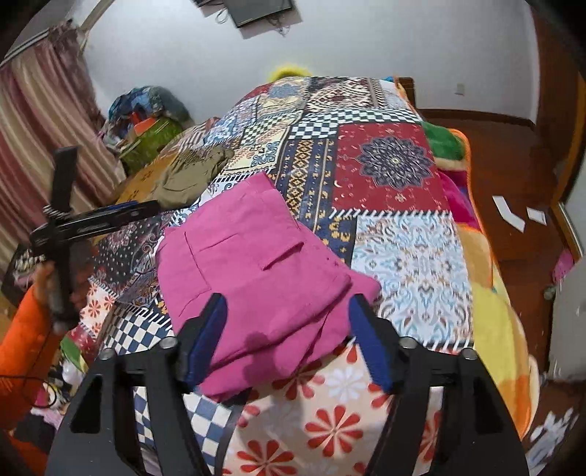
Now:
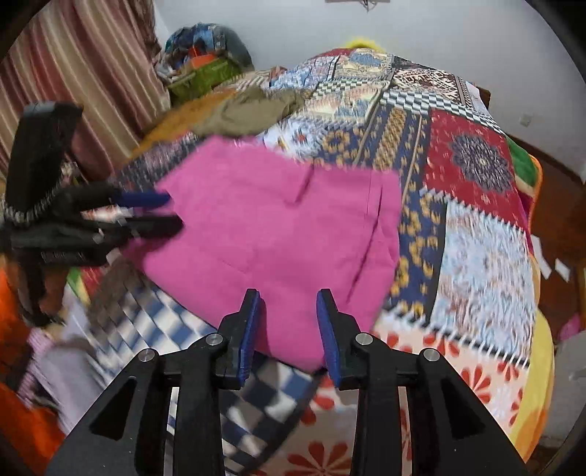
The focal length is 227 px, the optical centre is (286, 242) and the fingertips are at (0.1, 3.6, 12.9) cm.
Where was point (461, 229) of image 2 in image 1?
[370, 239]
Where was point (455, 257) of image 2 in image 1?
[363, 270]
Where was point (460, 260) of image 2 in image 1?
[369, 270]
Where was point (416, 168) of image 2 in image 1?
[324, 195]
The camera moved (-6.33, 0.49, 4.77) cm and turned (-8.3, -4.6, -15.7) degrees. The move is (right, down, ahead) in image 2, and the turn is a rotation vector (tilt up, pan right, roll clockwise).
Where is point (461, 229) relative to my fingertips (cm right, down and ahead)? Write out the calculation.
In image 1: (370, 239)
Lens distortion: too large to triangulate
Depth ≈ 17.7 cm
Right of the camera ≈ 17.5 cm
Down from the camera ≈ -1.3 cm
From the fingertips = (right, down, depth) − fingertips = (17.5, -1.3, 17.7) − (0.1, 3.6, 12.9) = (17.4, -4.9, 4.8) cm
Would closing now pinch that exact spot? no
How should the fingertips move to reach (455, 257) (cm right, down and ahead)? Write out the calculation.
In image 1: (363, 270)
Lens distortion: too large to triangulate
Depth ≈ 15.8 cm
Right of the camera ≈ 14.7 cm
Down from the camera ≈ 1.3 cm
From the fingertips = (right, down, depth) − fingertips = (14.7, 1.3, 15.8) − (0.1, 3.6, 12.9) = (14.6, -2.3, 2.9) cm
Would closing now pinch that exact spot? no
